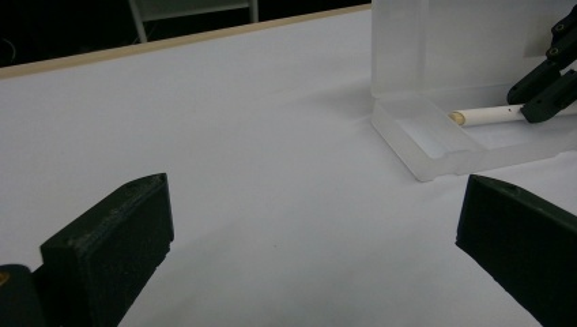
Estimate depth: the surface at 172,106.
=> 253 millimeters
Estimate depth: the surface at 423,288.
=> 140 millimeters
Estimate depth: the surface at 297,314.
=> 130 millimeters
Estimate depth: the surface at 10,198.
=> 177 millimeters
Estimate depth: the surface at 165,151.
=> 210 millimeters
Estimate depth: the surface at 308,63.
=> 320 millimeters
